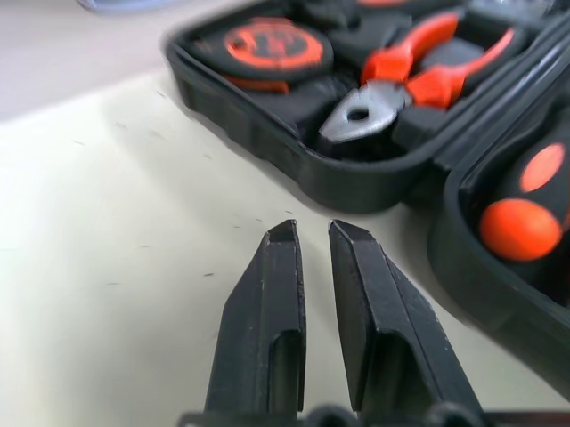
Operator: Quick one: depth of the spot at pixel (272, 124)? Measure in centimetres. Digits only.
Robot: 13.1
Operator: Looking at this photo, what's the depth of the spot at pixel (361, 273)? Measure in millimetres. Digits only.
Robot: 71
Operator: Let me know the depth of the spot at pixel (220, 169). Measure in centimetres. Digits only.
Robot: 15.2
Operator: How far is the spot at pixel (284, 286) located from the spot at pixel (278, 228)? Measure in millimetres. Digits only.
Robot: 30
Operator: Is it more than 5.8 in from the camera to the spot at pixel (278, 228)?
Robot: no
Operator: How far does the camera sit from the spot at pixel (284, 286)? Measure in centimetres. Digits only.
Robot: 6.8
